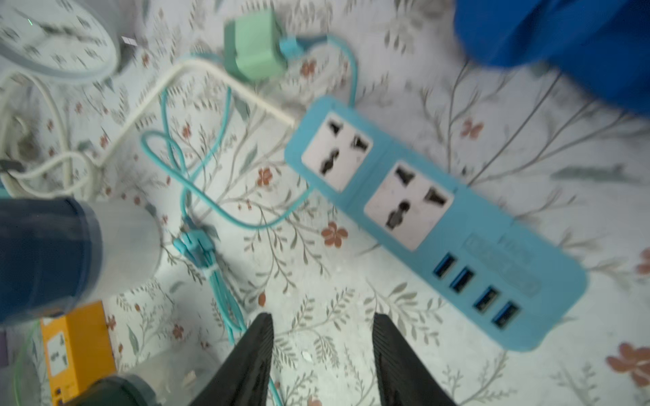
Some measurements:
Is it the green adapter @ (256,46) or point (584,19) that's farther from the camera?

the green adapter @ (256,46)

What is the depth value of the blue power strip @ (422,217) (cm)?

12.2 centimetres

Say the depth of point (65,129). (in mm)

320 millimetres

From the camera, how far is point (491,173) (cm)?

13.8 centimetres

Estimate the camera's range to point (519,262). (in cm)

10.6 centimetres

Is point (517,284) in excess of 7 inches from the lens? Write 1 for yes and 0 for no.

0

